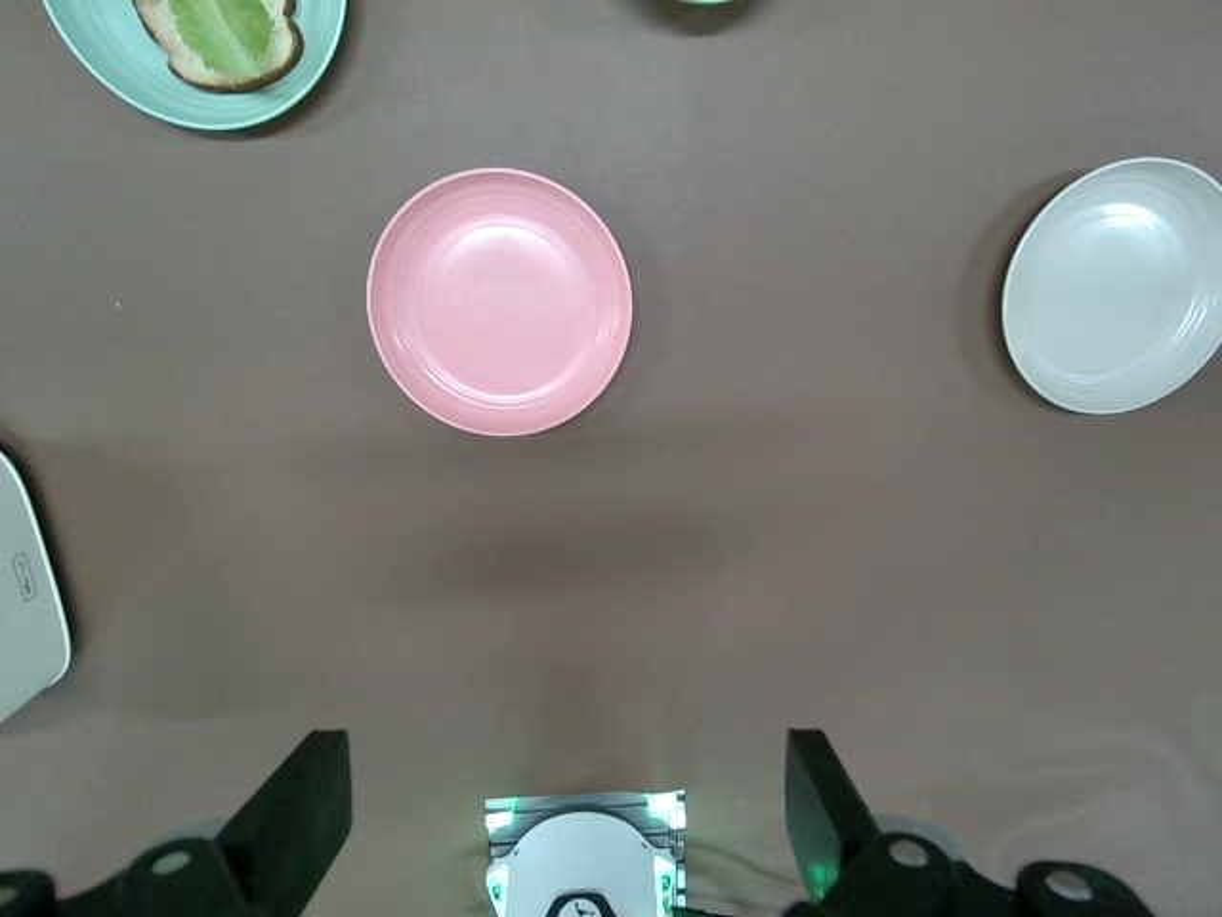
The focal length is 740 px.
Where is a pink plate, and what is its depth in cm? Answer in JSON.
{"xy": [499, 276], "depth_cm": 56.8}
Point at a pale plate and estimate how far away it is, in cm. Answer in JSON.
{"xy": [1114, 281], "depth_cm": 58.6}
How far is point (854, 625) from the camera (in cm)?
67.5
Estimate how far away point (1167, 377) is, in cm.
60.6
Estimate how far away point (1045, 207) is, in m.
0.572
